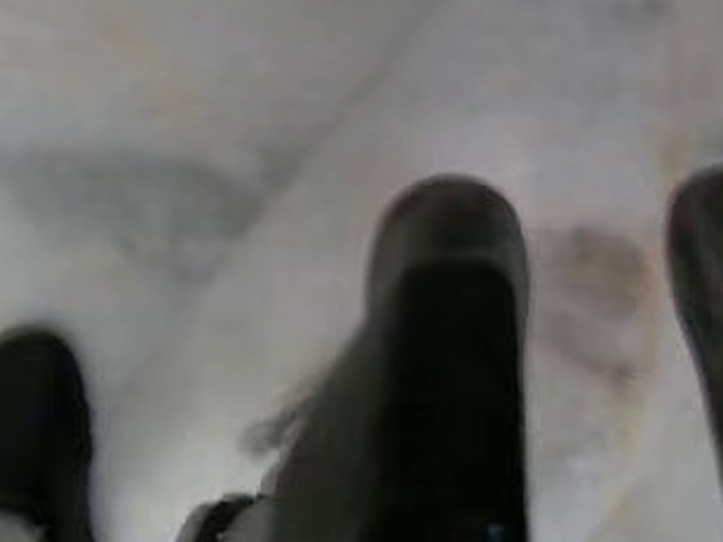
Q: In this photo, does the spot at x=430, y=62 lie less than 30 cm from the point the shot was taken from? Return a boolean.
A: false
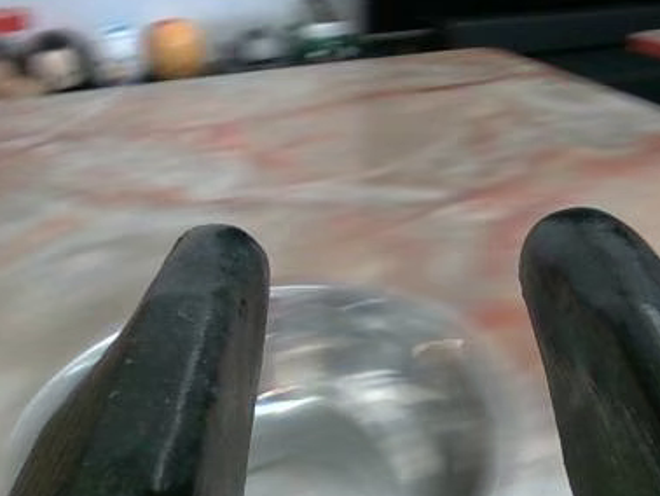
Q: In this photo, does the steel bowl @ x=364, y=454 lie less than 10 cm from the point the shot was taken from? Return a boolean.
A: false
